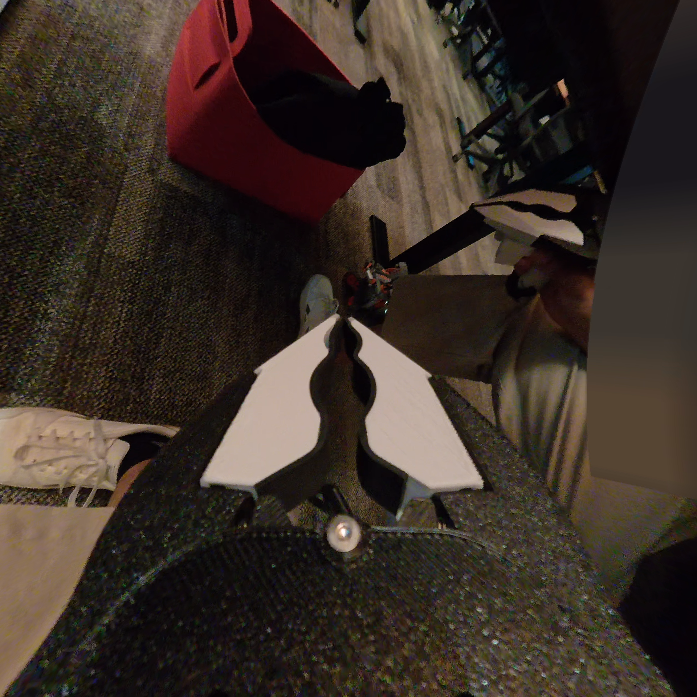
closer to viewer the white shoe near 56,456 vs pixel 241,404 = pixel 241,404
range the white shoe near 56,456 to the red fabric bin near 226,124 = 653 mm
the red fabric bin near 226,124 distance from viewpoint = 601 mm
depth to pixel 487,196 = 2525 mm
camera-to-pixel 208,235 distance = 701 mm
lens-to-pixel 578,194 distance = 285 mm
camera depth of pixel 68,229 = 522 mm
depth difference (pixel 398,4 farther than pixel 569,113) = 615 mm
